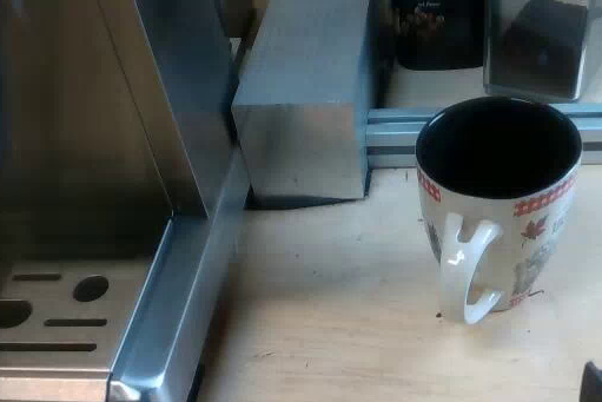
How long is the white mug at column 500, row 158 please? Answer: Approximately 11.5 centimeters
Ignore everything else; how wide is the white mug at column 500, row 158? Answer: Approximately 7.2 centimeters
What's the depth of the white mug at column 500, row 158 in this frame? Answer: Approximately 40.1 centimeters
